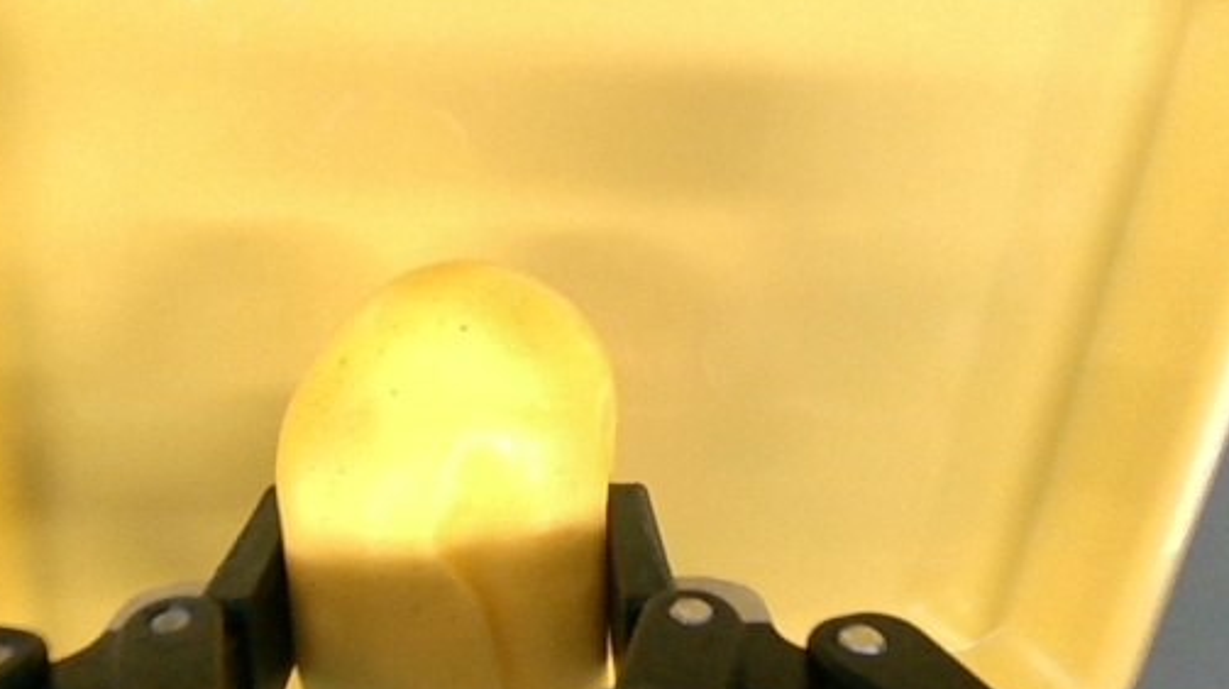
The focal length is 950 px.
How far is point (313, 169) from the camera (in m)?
0.201
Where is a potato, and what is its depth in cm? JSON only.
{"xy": [450, 477], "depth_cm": 12.7}
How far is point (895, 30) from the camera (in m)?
0.222
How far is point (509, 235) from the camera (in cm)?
21.7
